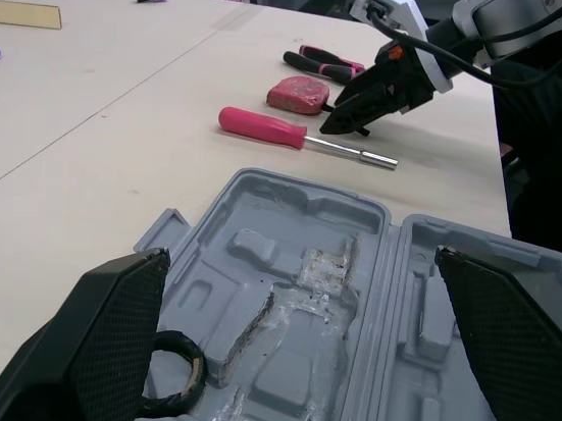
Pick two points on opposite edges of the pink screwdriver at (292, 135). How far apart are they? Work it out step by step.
True size: about 17.4 cm
Opposite edges: (218, 116), (397, 162)
Size in the image = sqrt((397 - 218)^2 + (162 - 116)^2) = 185 px
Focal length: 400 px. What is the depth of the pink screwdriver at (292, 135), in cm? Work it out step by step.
Distance = focal length * true size / size in the image = 400 * 17.4 / 185 = 37.6 cm
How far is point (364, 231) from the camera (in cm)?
28.5
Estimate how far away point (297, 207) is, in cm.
30.3
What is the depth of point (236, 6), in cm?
71.2
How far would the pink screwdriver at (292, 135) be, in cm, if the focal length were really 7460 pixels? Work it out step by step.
Distance = focal length * true size / size in the image = 7460 * 17.4 / 185 = 701.6 cm
